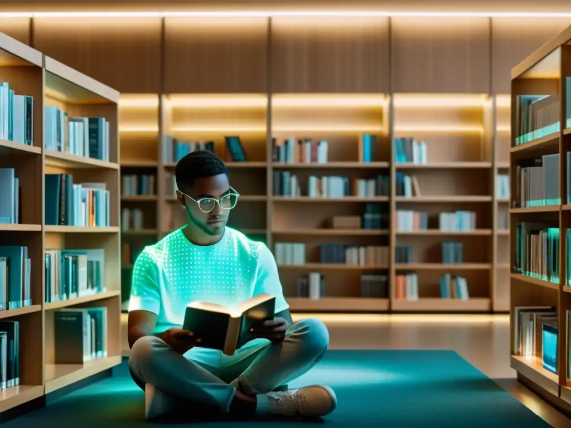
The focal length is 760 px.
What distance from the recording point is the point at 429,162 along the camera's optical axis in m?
7.46

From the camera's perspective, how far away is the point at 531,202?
383cm

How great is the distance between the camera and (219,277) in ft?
10.2

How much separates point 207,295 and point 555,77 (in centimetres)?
229

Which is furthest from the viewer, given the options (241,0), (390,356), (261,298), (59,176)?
(241,0)

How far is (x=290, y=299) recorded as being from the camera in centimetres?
749

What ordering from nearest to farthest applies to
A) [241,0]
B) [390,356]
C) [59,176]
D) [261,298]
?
[261,298] < [59,176] < [390,356] < [241,0]

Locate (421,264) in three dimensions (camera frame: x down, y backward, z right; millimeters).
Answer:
(493, -7406, 1331)

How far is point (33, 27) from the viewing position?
7555 millimetres

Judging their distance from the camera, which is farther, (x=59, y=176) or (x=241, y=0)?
(x=241, y=0)

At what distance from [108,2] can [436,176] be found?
143 inches

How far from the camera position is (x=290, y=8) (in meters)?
7.18

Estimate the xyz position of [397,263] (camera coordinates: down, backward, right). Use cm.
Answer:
(49, -749, 111)

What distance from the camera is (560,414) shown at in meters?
3.17

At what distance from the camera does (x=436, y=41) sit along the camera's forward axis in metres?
7.46

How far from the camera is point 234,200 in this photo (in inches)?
119

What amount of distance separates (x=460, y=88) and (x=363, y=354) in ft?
11.6

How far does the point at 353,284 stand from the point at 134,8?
347cm

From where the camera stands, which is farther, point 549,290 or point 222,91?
point 222,91

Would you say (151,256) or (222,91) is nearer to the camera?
(151,256)

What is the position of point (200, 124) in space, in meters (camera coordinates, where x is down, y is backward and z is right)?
(-0.92, -7.78, -0.87)

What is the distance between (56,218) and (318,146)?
4231mm

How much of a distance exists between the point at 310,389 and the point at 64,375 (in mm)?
1285
